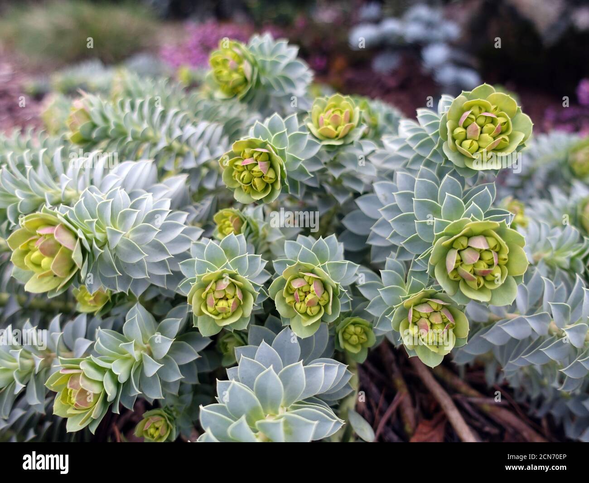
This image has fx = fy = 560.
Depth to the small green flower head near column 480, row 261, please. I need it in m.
0.301 meters.
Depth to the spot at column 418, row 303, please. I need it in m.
0.322 meters.
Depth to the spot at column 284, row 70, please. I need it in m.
0.423 meters.
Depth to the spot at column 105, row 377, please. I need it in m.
0.314 meters.
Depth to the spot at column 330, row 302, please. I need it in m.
0.322 meters.
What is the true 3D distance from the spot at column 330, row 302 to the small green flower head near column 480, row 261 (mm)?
86 millimeters.
